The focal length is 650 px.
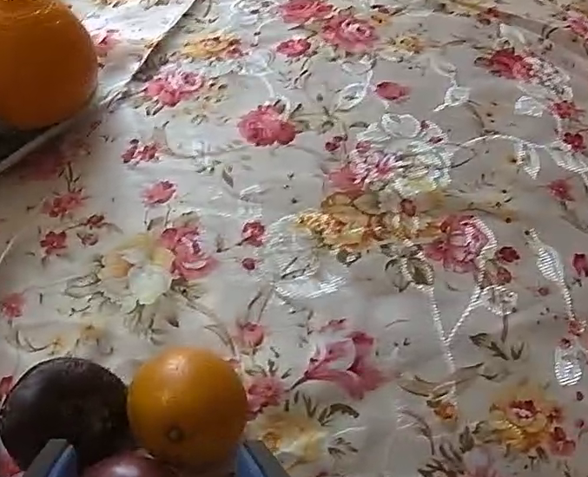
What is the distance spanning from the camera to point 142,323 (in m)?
0.226

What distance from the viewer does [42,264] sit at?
0.245 metres

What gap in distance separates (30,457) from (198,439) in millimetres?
54

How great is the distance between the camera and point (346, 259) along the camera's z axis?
0.779 ft

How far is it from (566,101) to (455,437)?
6.89 inches

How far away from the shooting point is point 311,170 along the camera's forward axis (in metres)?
0.261

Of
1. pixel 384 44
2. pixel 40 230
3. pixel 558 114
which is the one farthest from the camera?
pixel 384 44

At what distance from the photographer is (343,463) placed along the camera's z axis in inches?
7.77

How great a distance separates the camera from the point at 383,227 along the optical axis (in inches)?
9.66

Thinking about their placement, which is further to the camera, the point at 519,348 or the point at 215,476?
the point at 519,348

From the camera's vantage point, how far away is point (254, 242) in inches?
9.57

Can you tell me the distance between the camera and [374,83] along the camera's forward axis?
0.288 m

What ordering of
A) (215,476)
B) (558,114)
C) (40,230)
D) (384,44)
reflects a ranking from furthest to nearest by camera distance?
(384,44)
(558,114)
(40,230)
(215,476)

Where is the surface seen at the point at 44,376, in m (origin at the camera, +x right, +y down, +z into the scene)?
(-0.078, 0.043, 0.189)

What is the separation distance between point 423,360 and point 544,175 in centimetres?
10.1

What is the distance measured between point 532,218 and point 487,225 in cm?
2.1

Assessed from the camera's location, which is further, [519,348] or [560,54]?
[560,54]

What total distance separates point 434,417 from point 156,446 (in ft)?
0.296

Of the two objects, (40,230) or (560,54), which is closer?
(40,230)

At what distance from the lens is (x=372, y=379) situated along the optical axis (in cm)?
21.1

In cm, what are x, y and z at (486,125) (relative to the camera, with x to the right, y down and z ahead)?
(8.6, -5.0, 27.4)

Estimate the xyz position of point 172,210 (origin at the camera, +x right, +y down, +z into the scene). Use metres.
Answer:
(-0.048, -0.011, 0.254)
